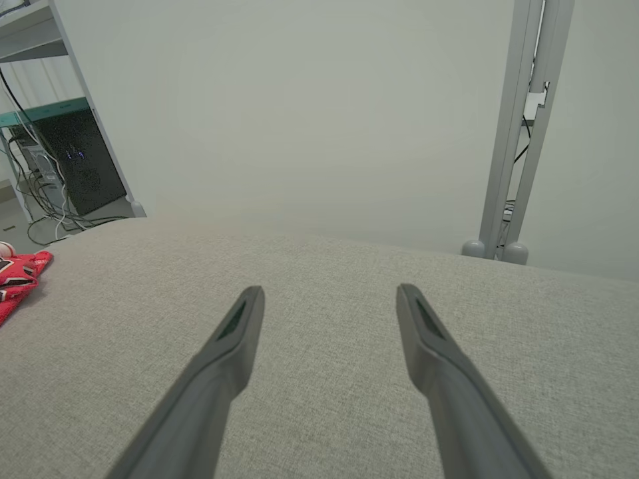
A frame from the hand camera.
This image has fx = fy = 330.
Estimate how far from the lens the point at [522, 350] is. Use cm. Number only. 21.8
Estimate how far from the lens the point at [89, 434] is. Use cm. Number only. 19.8
Estimate how far from the lens the point at [598, 253] is. Use cm. Number only. 52.9
Estimate how far from the lens the point at [367, 443] is. Use cm. Number only. 17.1
Estimate how far from the lens the point at [354, 340] is. Use cm. Number only. 24.2
Estimate how far from the lens the point at [333, 265] is. Use cm. Number only. 34.9
